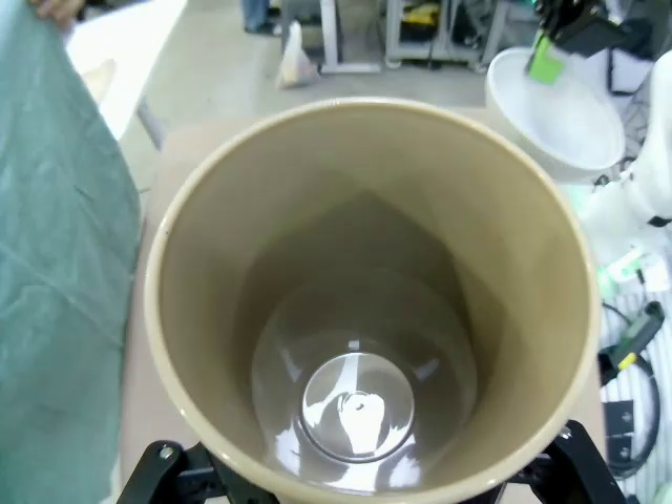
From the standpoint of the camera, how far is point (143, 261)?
477 millimetres

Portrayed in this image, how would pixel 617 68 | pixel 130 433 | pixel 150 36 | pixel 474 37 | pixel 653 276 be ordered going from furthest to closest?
1. pixel 474 37
2. pixel 617 68
3. pixel 150 36
4. pixel 653 276
5. pixel 130 433

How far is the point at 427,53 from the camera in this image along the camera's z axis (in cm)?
176.9

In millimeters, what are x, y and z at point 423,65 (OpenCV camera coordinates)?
(460, -1169, 1892)

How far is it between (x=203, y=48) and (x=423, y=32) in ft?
4.530

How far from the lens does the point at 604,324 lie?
563mm

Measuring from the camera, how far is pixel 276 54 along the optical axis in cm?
197.8

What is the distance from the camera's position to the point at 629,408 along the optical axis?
498 millimetres

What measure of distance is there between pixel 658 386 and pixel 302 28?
2.319m

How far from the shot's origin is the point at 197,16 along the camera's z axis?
224.7 cm

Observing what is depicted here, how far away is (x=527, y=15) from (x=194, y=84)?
2.412m

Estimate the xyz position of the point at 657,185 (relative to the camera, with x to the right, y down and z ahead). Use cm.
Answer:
(46.9, -13.1, 41.4)

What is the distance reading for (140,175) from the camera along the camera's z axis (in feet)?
5.220

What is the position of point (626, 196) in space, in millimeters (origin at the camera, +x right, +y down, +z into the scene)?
(460, -123, 486)

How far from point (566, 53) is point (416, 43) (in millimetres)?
1914

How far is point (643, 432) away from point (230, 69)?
2380mm

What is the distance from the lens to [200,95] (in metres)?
1.847

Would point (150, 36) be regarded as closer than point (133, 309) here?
No

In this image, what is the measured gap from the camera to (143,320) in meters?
0.440

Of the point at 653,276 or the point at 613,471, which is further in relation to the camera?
the point at 653,276

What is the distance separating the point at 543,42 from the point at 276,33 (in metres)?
2.368

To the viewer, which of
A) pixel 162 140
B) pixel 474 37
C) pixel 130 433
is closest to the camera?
pixel 130 433

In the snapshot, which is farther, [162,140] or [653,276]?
[162,140]
